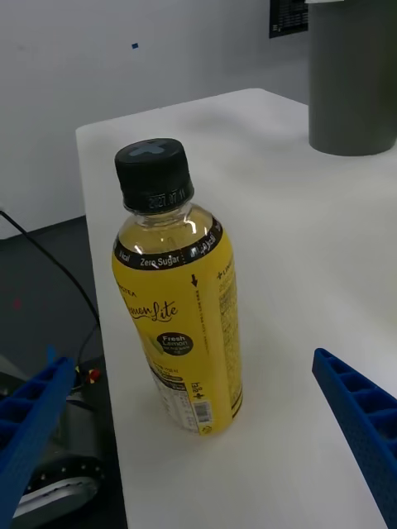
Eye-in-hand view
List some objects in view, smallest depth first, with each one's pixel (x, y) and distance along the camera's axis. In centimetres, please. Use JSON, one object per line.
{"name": "yellow plastic bottle", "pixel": [173, 265], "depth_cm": 14.3}
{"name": "gray trash bin", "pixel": [353, 43], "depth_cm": 47.0}

